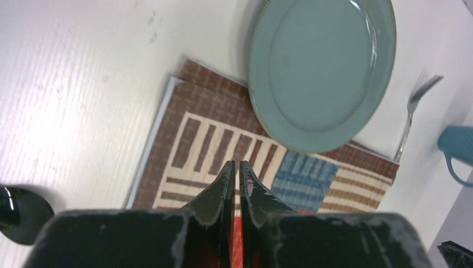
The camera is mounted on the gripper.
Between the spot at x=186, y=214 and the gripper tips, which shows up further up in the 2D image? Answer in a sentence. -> The gripper tips are further up in the 2D image.
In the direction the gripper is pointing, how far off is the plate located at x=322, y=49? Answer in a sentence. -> The axial distance from the jaws to the plate located at x=322, y=49 is 0.177 m.
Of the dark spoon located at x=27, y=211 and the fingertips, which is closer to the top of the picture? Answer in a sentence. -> The fingertips are closer to the top edge than the dark spoon located at x=27, y=211.
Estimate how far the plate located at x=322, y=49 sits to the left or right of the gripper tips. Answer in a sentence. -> To be in line with the plate located at x=322, y=49, the fingertips should slide 0.101 m to the right.
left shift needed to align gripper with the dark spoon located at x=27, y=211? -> yes
